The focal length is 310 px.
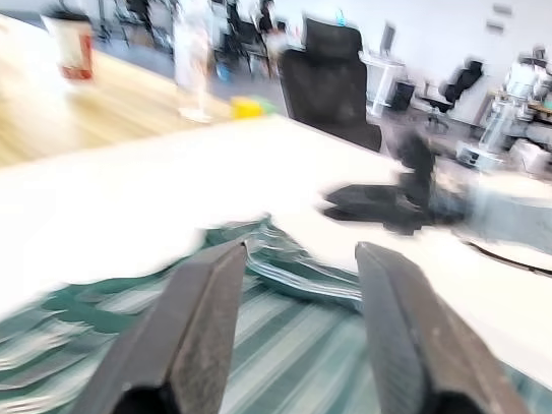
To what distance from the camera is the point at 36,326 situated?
8.26 inches

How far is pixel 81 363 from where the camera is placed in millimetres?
195

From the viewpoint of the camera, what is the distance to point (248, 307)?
256mm

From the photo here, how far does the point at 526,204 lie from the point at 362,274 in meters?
0.263

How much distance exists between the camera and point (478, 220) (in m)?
0.283

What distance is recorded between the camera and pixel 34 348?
0.648 feet

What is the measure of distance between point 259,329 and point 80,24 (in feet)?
2.220

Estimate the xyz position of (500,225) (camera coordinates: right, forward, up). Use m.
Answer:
(0.208, 0.275, -0.017)

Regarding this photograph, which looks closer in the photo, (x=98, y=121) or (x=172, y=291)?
(x=172, y=291)

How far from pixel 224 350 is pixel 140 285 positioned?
206 mm

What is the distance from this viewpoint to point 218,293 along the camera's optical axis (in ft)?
0.235

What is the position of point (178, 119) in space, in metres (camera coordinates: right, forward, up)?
(-0.179, 0.584, 0.161)

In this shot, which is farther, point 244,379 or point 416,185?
point 416,185

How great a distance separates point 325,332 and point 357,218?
12.2 cm

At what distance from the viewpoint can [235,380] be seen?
203 mm

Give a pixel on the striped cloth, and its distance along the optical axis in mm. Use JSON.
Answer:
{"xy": [294, 379], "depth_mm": 210}

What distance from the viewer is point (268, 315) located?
0.252m

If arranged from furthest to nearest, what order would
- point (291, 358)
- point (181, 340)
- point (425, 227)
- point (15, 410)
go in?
point (425, 227) → point (291, 358) → point (15, 410) → point (181, 340)
